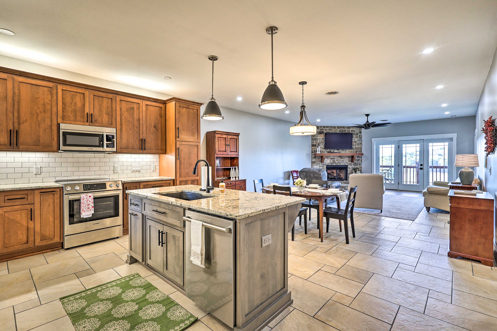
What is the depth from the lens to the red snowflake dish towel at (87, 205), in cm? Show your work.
Opposite edges: (86, 194), (87, 217)
Actual size across the view ≈ 35.3 cm
Apparent size = √((87 − 86)² + (217 − 194)²) = 23 px
Focal length ≈ 240 px
Distance from the camera = focal length × actual size ÷ apparent size = 240 × 35.3 ÷ 23 = 368.3 cm
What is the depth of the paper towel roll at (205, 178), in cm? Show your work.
Opposite edges: (204, 166), (204, 188)
Actual size across the view ≈ 26.9 cm
Apparent size = 188 − 166 = 22 px
Distance from the camera = focal length × actual size ÷ apparent size = 240 × 26.9 ÷ 22 = 293.5 cm
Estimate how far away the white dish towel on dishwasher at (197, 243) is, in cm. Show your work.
Opposite edges: (197, 220), (197, 265)
Actual size across the view ≈ 36.3 cm
Apparent size = 265 − 220 = 45 px
Distance from the camera = focal length × actual size ÷ apparent size = 240 × 36.3 ÷ 45 = 193.6 cm
